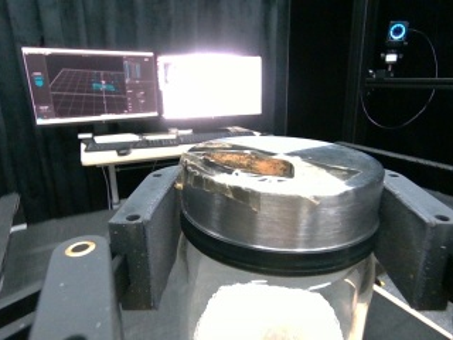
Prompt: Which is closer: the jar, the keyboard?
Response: the jar

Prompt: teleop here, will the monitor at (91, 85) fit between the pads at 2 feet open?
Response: yes

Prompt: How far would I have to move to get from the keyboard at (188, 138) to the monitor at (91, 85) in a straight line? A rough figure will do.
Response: 2 feet

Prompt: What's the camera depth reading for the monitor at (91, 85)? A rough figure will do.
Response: 6 feet

